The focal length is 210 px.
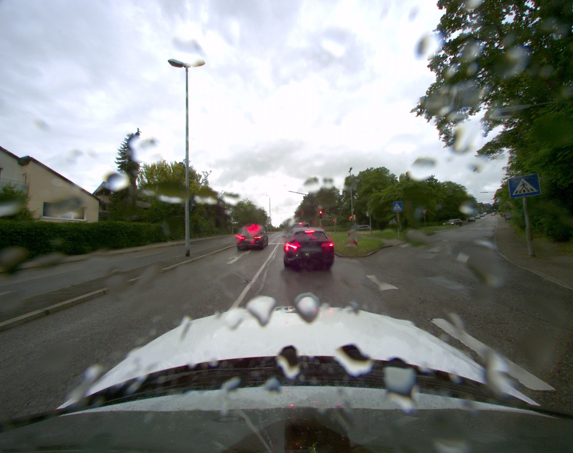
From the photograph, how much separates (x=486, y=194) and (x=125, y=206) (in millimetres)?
36950

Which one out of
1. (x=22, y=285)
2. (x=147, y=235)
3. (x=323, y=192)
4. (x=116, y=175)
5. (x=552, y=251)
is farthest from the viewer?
(x=323, y=192)

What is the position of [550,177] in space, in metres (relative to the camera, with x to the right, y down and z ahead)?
(9.84, -1.79, 8.13)

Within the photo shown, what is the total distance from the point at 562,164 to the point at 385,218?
1404cm

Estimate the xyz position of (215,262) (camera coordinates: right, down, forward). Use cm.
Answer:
(-333, 162, 955)

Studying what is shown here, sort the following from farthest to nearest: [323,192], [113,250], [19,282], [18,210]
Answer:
[323,192] → [113,250] → [18,210] → [19,282]

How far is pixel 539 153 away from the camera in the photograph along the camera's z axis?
755 centimetres

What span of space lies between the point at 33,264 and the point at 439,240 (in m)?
25.1

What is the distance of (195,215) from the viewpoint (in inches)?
1534

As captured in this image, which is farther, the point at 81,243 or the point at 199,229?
the point at 199,229

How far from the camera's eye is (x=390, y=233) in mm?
21647

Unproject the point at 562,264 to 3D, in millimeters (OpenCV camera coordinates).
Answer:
(8563, 1209, 6737)

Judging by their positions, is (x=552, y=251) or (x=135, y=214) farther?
(x=135, y=214)

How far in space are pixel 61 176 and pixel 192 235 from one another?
1483 centimetres

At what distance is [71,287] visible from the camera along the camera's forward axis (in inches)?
212

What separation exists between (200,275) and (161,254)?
7730mm

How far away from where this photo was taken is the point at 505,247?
36.6 ft

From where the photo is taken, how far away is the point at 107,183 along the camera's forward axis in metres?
37.0

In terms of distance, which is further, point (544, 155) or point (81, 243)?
point (81, 243)

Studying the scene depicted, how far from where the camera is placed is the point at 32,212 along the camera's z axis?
44.6 ft

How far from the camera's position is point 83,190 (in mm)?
22993

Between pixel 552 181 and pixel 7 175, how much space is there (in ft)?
122

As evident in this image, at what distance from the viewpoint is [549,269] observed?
617cm
